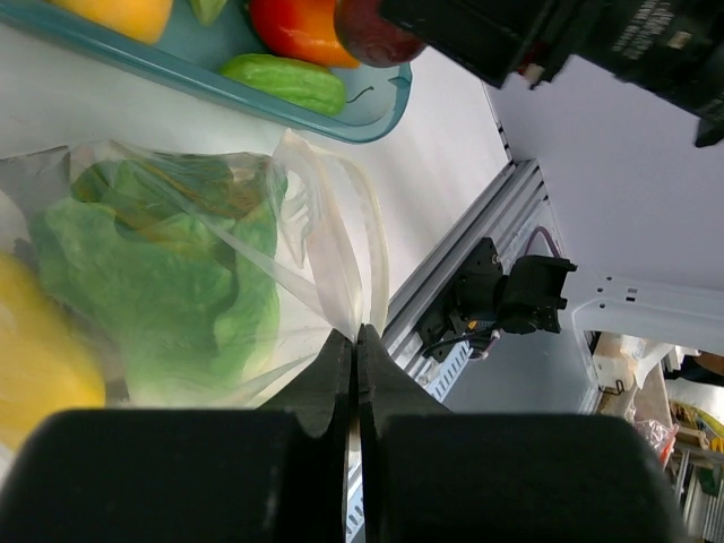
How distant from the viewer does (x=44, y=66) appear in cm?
29.2

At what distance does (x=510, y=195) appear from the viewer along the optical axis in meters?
0.700

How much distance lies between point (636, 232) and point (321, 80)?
2.019 ft

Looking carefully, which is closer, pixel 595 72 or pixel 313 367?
pixel 313 367

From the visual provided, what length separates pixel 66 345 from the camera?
22.8 cm

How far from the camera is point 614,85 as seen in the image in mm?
610

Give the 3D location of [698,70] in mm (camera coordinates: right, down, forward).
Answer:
(165, -101, 215)

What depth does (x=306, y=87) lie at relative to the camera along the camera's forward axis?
37.7 centimetres

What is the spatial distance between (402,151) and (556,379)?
55.8 cm

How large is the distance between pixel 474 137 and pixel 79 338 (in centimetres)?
56.1

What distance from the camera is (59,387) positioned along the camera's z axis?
222 mm

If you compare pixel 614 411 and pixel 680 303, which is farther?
pixel 614 411

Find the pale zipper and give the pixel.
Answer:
(378, 255)

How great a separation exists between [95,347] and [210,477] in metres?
0.244

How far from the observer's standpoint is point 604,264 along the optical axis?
2.678ft

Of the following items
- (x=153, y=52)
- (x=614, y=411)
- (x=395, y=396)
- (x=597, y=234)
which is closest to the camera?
(x=395, y=396)

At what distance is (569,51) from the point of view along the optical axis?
21.9 centimetres

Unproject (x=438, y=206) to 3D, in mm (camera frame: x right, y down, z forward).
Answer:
(98, -91, 580)
